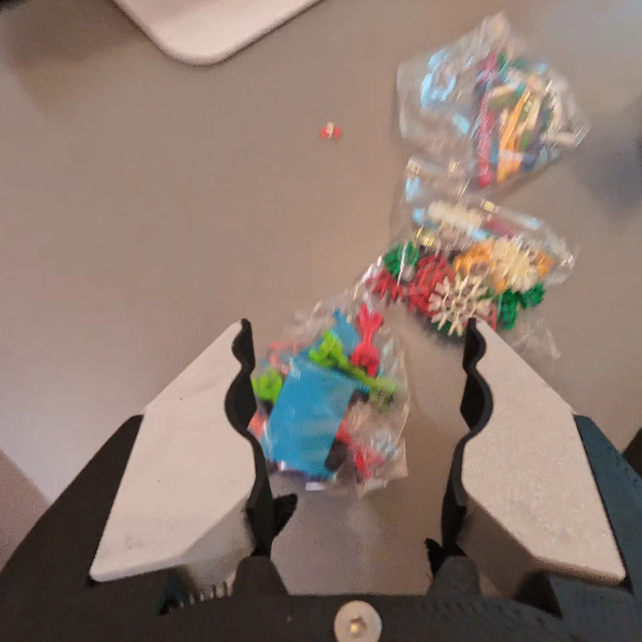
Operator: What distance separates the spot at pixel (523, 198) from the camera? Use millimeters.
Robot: The spot at pixel (523, 198) sits about 296 millimeters away.
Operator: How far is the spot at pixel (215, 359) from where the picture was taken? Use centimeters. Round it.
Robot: 11 centimeters or so.
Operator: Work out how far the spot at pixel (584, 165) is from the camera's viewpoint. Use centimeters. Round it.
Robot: I'd say 31 centimeters.
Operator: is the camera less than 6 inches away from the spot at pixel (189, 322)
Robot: no
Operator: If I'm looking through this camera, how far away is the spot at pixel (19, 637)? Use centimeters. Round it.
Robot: Around 5 centimeters.
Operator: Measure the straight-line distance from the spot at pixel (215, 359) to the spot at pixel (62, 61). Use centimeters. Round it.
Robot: Straight line: 28 centimeters.
